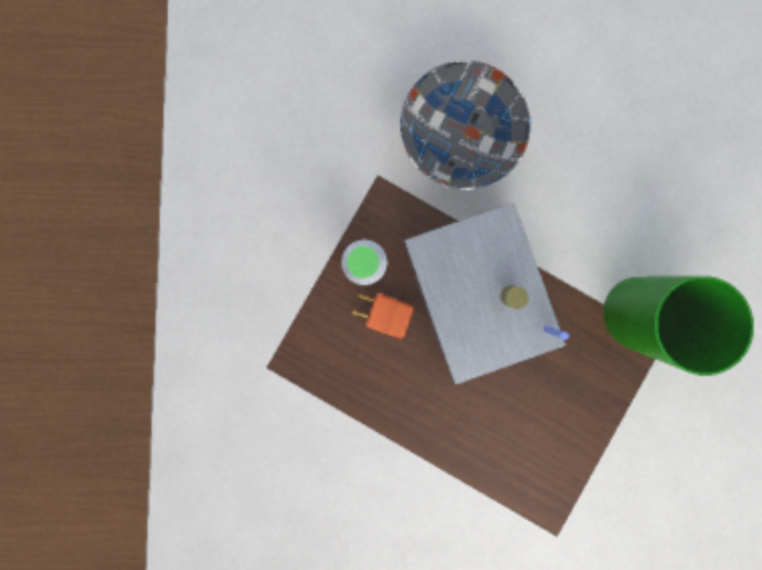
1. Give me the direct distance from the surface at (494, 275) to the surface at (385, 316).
4.9 in
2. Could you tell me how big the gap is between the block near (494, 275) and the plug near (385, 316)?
0.5 in
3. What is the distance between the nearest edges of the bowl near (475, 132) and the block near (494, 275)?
1.0 in
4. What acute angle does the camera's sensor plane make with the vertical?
88°
